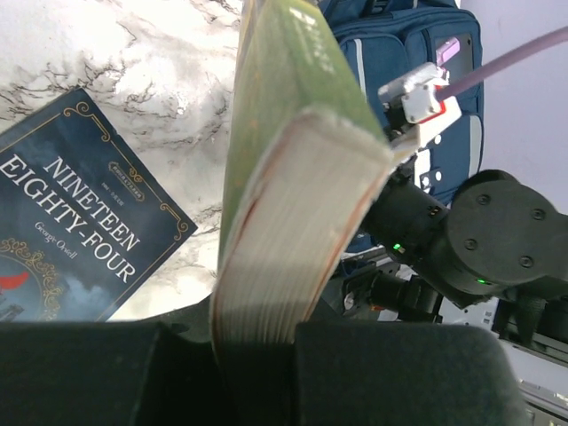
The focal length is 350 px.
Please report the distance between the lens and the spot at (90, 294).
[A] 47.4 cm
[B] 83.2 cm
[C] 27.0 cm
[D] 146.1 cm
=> [C]
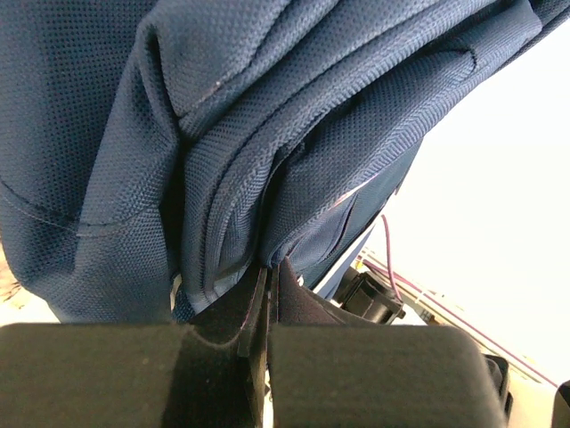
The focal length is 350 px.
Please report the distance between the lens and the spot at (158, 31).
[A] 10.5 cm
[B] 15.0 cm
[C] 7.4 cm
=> [C]
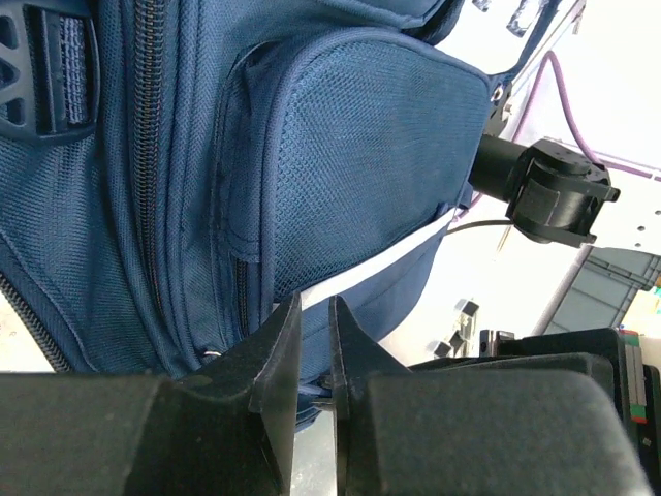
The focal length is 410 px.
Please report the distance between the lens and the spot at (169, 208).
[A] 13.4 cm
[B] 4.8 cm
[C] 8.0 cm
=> [A]
